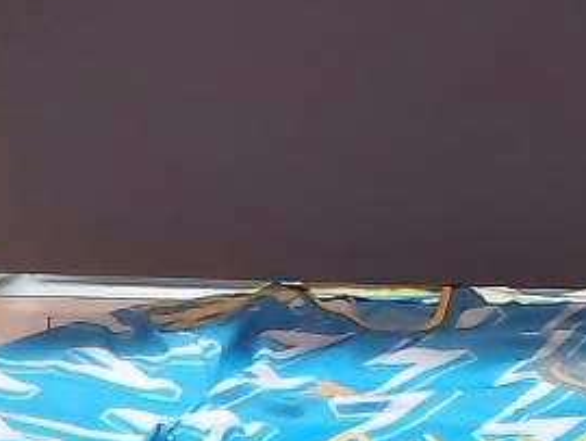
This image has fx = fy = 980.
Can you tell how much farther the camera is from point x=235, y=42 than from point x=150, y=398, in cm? 11.5 centimeters.
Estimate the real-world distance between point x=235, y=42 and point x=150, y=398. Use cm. 27.3 centimeters.
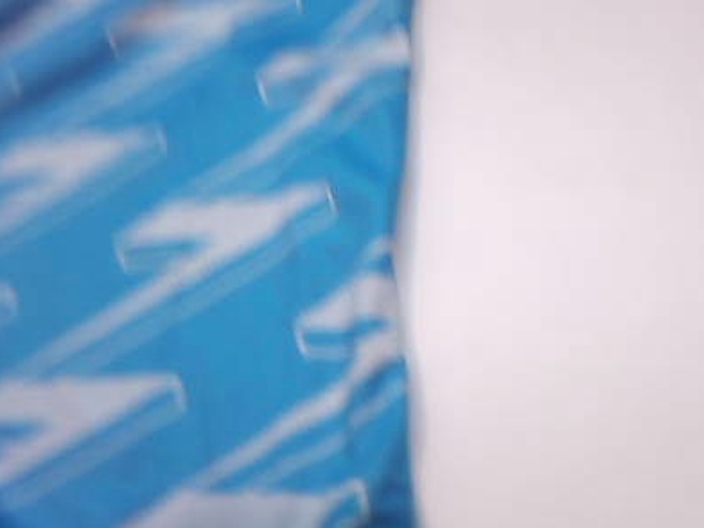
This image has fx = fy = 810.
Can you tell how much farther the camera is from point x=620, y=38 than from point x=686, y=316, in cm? 6.1 centimeters.
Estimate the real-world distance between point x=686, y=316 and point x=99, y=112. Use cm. 26.2 centimeters.
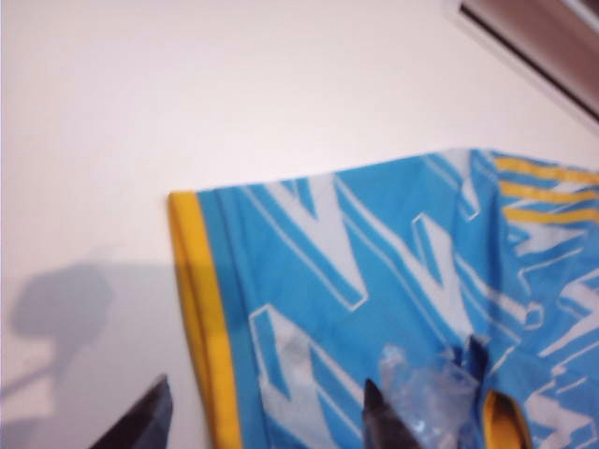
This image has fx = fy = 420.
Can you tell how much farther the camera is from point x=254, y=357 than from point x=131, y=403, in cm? 2.6 centimeters.
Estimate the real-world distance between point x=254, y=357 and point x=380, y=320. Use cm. 7.2 centimeters.
